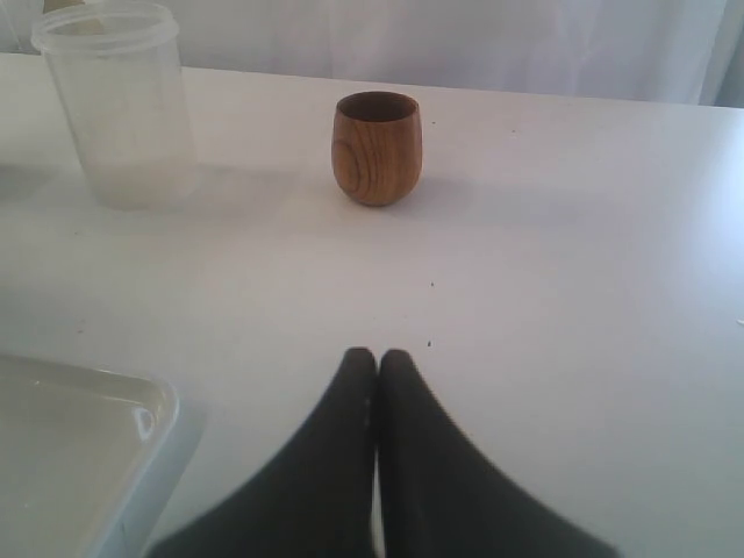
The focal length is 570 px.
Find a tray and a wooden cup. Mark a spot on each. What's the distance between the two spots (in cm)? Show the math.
Tray: pixel (141, 401), depth ≈ 33.1 cm
Wooden cup: pixel (374, 150), depth ≈ 47.8 cm
Difference in the image plane ≈ 21.9 cm
Depth difference = 47.8 - 33.1 = 14.7 cm
Total distance = sqrt(difference in the image plane^2 + depth difference^2) = sqrt(21.9^2 + 14.7^2) = 26.4 cm
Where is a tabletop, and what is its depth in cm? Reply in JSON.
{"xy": [581, 292], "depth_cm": 41.4}
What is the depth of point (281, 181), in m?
0.550
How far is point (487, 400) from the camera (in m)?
0.334
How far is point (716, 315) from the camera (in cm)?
39.4
